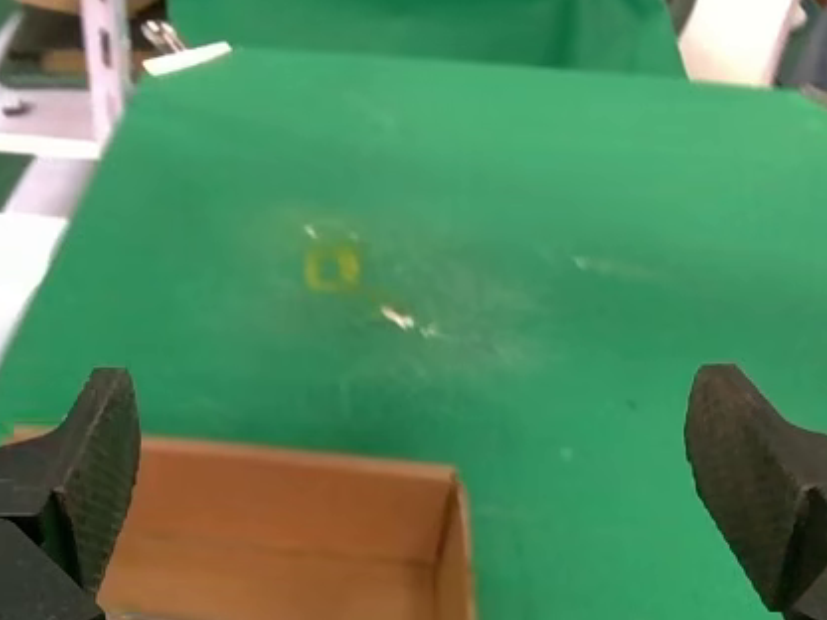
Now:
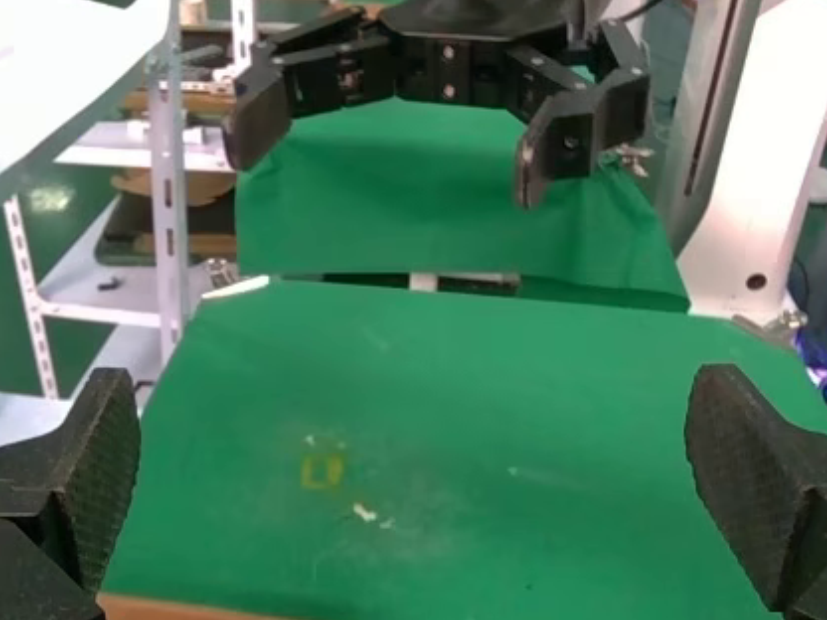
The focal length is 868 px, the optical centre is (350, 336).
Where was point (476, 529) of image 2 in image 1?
[548, 334]
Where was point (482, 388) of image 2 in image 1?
[523, 167]
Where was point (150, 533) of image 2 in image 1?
[105, 355]
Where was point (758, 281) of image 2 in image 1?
hidden
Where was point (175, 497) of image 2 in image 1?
[137, 308]
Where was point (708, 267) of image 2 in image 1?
hidden
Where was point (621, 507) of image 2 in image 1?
[725, 302]
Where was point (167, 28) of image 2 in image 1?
out of view
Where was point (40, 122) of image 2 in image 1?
out of view
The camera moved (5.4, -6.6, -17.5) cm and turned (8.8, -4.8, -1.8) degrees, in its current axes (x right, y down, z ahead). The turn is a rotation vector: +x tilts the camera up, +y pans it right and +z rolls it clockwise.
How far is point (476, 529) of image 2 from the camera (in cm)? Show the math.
Same point in image 1: (548, 334)
Lens distortion: small
Corrected for the turn = (548, 334) rotated by (-8.8, 4.8, 1.8) degrees = (627, 478)
Parallax in x = 627 - 476 = 151 px
Pixels from centre = 627 - 350 = 277 px
Depth = (focal length * move right - pixels from centre * move ahead) / parallax = (868 * 5.4 - 277 * (-17.5)) / 151 = (4687.2 - (-4847.5)) / 151 = 9534.7 / 151 = 63.1 cm
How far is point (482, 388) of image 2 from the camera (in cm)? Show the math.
Same point in image 1: (523, 167)
Lens distortion: small
Corrected for the turn = (523, 167) rotated by (-8.8, 4.8, 1.8) degrees = (600, 307)
Parallax in x = 600 - 482 = 118 px
Pixels from centre = 600 - 350 = 250 px
Depth = (focal length * move right - pixels from centre * move ahead) / parallax = (868 * 5.4 - 250 * (-17.5)) / 118 = (4687.2 - (-4375)) / 118 = 9062.2 / 118 = 76.8 cm
